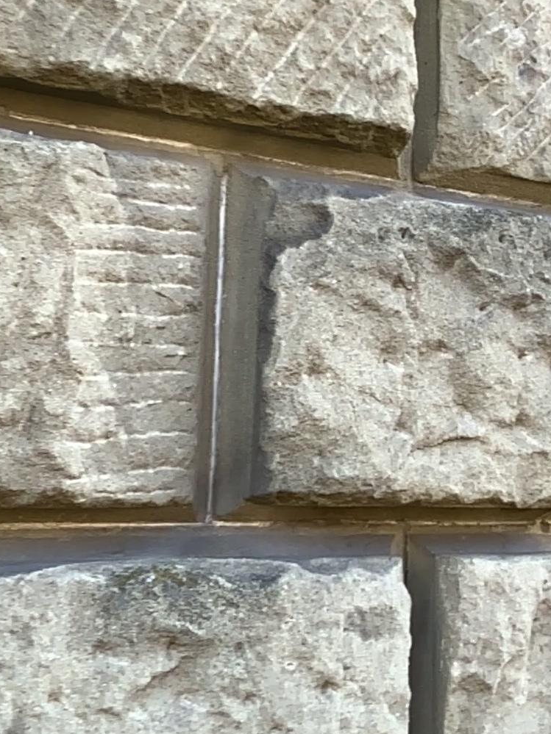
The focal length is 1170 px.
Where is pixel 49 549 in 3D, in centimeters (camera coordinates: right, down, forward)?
(-26, 21, 140)

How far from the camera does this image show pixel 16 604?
4.33 feet

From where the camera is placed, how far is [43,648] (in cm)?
133

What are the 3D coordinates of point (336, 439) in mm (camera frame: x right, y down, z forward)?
(79, 92, 1510)

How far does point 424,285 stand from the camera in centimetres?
158

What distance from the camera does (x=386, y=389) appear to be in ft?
5.07

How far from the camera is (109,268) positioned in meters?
1.43

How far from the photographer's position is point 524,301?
65.6 inches

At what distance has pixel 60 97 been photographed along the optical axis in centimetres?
147

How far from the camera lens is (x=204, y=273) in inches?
61.8

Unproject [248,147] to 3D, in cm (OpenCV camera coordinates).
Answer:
(-4, -30, 161)

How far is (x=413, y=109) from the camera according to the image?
1.68m
